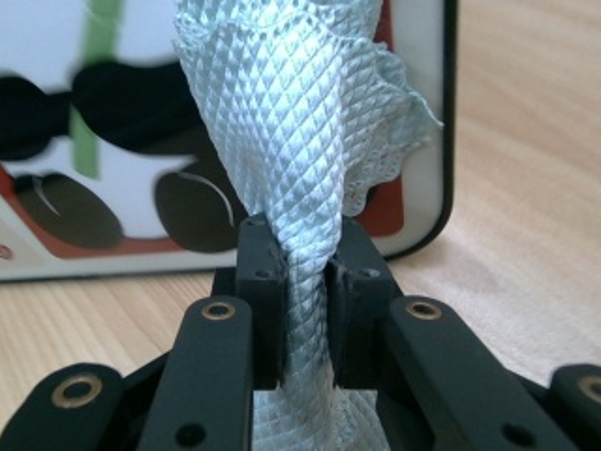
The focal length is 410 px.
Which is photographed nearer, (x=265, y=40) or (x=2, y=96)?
(x=265, y=40)

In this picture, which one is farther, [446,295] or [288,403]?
[446,295]

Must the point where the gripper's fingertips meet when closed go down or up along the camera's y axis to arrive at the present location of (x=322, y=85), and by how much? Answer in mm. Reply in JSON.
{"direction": "up", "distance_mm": 33}

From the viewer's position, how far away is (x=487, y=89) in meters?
0.168

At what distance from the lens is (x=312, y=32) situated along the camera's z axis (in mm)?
75

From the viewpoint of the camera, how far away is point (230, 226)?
0.473ft

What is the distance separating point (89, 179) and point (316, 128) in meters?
0.090

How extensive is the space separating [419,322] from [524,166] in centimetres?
10.8

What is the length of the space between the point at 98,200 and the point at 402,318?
0.113 metres

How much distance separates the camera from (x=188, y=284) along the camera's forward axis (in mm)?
167

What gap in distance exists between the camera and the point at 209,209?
0.453 ft

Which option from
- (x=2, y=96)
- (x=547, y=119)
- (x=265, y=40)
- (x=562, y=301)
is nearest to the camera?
(x=265, y=40)

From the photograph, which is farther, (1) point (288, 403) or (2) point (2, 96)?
(2) point (2, 96)

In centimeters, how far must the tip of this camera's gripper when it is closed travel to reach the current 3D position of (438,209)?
5.0

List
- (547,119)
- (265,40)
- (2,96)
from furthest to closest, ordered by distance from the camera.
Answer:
1. (547,119)
2. (2,96)
3. (265,40)

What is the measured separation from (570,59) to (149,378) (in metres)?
0.184

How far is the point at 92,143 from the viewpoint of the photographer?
119mm

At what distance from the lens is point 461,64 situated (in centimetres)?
17.7

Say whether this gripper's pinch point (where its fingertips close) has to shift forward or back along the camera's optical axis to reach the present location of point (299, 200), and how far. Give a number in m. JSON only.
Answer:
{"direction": "back", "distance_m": 0.030}

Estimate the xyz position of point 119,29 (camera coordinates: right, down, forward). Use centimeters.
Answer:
(-4.3, -4.7, 9.4)

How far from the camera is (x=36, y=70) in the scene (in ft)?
0.335

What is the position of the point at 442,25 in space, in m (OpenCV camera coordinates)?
(0.031, -0.044, 0.092)

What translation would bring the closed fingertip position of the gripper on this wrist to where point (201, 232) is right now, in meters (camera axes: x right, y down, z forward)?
(-0.035, -0.004, 0.034)

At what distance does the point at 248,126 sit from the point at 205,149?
0.142 feet

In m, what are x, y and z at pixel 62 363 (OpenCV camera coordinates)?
(-0.103, 0.060, 0.168)

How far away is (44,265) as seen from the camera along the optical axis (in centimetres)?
17.3

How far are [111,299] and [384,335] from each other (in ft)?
0.463
